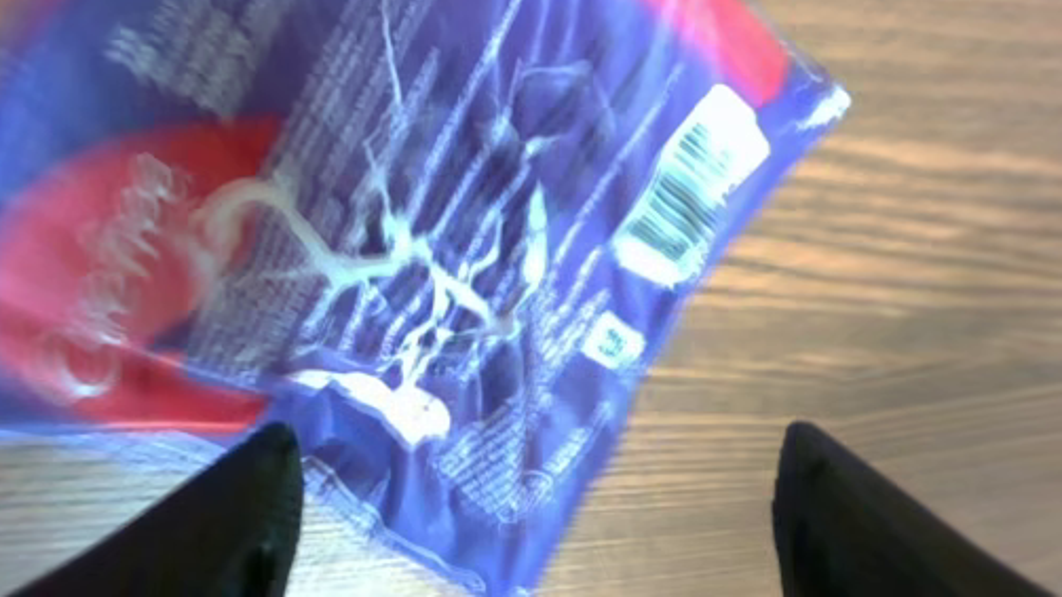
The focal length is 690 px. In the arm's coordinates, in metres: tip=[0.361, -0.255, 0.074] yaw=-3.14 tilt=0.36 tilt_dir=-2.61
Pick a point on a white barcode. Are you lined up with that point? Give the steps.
White barcode: pixel (716, 150)
Going straight down, the gripper lands at: (426, 276)
Offset right in the image ≈ 0.075 m
Offset up in the image ≈ 0.028 m
Image right, in the arm's axes = (cos(yaw), sin(yaw)) = (cos(-3.14), sin(-3.14)) = (-1.000, -0.002)
Image up, in the arm's axes = (-sin(yaw), cos(yaw)) = (0.002, -1.000)
Move = offset right × image right + offset up × image up = 0.075 × (-1.000, -0.002) + 0.028 × (0.002, -1.000) = (-0.075, -0.028) m
Goal = tip + move = (0.361, -0.255) + (-0.075, -0.028) = (0.286, -0.283) m
Distance to move = √((-0.075)² + (-0.028)²) = 0.080 m
Lined up (within 0.02 m)? 0.080 ≥ 0.02, so no
